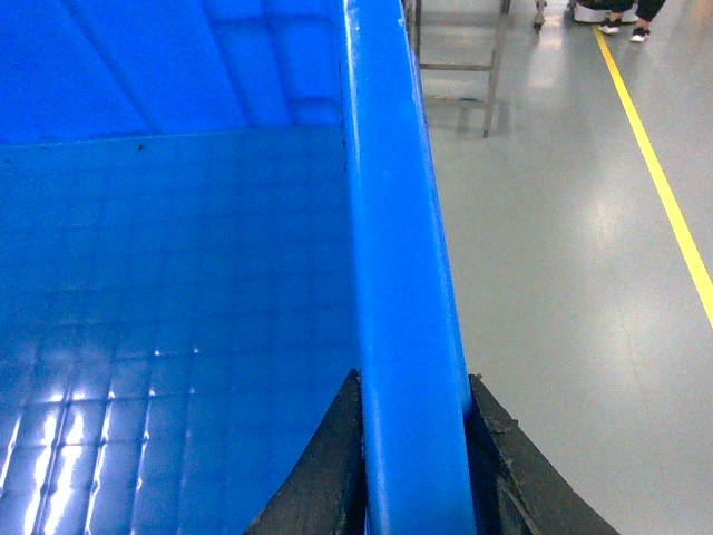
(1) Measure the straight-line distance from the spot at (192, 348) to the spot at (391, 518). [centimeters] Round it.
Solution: Approximately 20 centimeters.
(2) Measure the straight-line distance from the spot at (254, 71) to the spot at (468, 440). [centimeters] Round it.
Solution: Approximately 23 centimeters.
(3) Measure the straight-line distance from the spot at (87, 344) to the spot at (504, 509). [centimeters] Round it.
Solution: Approximately 24 centimeters.
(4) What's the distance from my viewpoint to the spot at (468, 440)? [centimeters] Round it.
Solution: Maybe 8 centimeters.
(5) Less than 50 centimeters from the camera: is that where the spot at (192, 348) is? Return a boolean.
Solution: true
